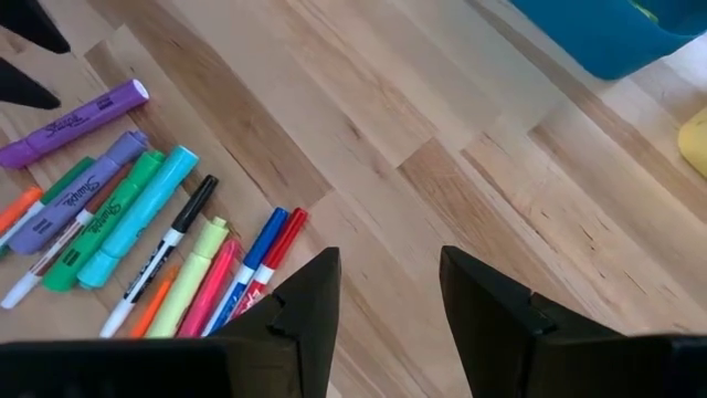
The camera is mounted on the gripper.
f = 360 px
### If the image is cropped to the columns between its right edge and the yellow marker at (x=180, y=296)'s center, is the red marker at (x=298, y=217)'s center inside the crop?
yes

### For a loop over y counting down from height-1 in top-left-origin pixel coordinates, which is reached first, the red marker at (x=298, y=217) or the yellow marker at (x=180, y=296)?
the yellow marker

### If the yellow marker at (x=180, y=296) and the purple marker at (x=62, y=209) swapped places, on which side of the purple marker at (x=62, y=209) would the yellow marker at (x=180, y=296) then be in the image, right or left?
left

### Is the horizontal gap from the purple marker at (x=62, y=209) to the right edge bigger than half the image width?
yes

